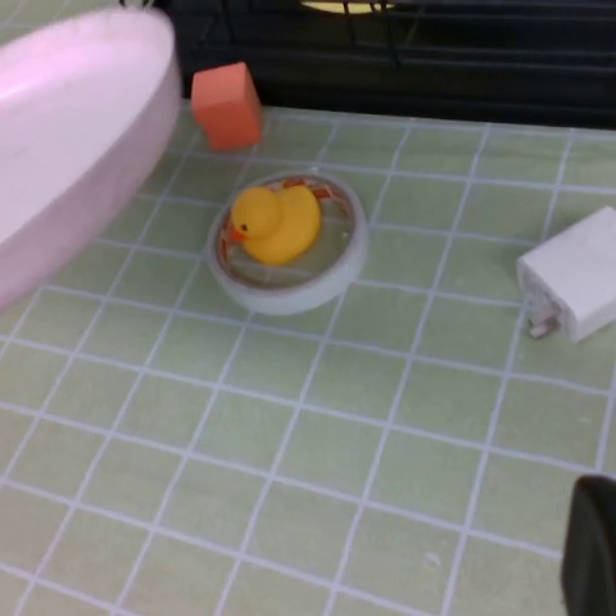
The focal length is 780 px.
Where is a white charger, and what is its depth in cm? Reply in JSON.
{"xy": [596, 273], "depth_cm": 36.2}
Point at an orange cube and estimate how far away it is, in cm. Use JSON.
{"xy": [225, 107], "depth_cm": 46.8}
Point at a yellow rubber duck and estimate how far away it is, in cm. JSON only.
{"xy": [272, 221], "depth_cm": 41.4}
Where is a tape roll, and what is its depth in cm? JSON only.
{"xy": [293, 300], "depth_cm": 41.4}
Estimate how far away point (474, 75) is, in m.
0.443
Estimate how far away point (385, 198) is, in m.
0.447
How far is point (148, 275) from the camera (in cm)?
45.7
